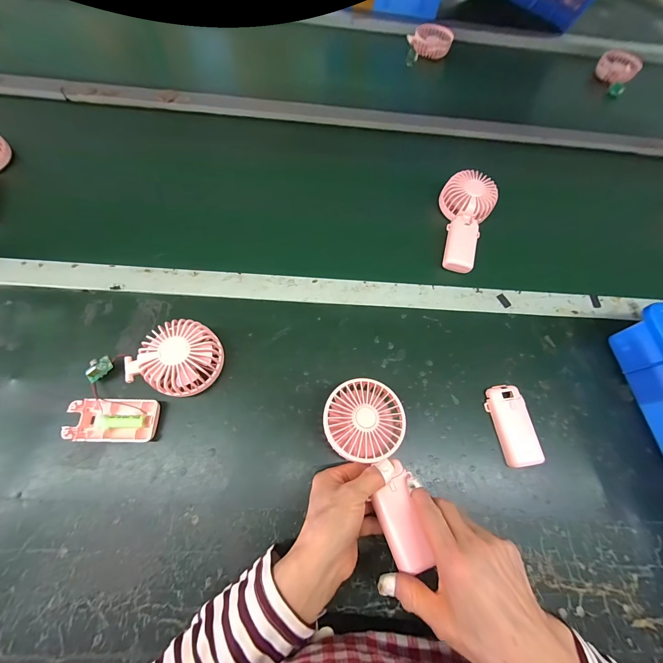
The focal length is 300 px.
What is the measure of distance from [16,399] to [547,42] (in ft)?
4.385

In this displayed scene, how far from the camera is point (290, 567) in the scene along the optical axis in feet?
0.798

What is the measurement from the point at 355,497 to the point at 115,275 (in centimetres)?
41.7

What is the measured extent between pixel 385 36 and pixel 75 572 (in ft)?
3.626

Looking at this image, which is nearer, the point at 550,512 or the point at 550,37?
the point at 550,512

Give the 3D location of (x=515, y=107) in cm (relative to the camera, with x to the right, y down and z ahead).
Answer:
(48.7, -59.4, 80.0)

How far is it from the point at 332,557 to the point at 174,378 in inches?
9.29

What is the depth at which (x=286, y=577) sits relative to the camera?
0.789 feet

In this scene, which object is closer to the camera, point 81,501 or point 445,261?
point 81,501

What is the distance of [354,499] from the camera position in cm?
27.0

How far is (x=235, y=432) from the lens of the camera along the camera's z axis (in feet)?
1.155

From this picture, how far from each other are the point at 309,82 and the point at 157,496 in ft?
3.372

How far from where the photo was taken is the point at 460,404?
0.385 metres

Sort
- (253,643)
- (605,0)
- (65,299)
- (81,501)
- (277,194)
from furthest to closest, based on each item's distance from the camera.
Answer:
1. (605,0)
2. (277,194)
3. (65,299)
4. (81,501)
5. (253,643)

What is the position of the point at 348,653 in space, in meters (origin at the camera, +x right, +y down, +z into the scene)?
(0.013, 0.242, 0.227)

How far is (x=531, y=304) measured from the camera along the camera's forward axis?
44.7 cm

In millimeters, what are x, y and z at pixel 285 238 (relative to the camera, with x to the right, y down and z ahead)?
(-97, -196, 633)

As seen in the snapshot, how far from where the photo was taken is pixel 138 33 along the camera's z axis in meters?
0.807

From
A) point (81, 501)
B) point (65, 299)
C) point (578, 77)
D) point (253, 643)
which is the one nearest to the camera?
point (253, 643)

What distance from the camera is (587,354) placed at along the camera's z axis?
1.386 ft

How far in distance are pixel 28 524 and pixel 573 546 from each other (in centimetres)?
57.1

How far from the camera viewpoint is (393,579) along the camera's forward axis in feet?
0.826

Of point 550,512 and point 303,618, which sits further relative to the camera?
point 550,512
